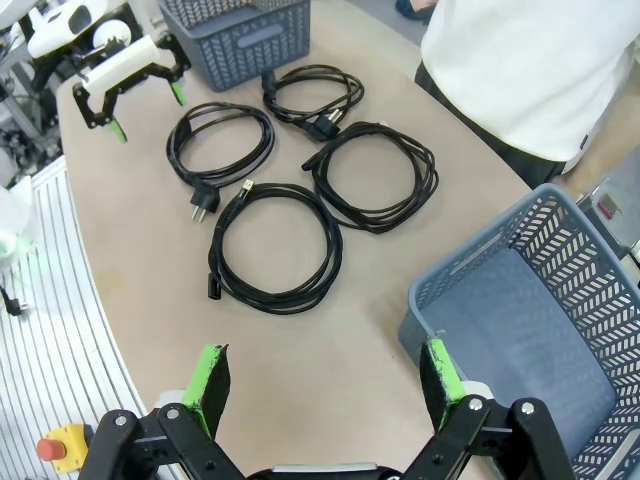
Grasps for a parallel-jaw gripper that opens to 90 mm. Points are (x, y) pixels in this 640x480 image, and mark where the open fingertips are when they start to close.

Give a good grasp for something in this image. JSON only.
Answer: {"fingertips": [[166, 171], [190, 160]]}

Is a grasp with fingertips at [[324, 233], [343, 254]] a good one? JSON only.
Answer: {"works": false, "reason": "too_narrow"}

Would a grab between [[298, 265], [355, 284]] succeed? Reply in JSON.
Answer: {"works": true}

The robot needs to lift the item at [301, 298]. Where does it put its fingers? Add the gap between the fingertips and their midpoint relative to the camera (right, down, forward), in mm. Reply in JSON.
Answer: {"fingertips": [[315, 233], [344, 223]], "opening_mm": 38, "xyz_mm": [12, -24, 452]}

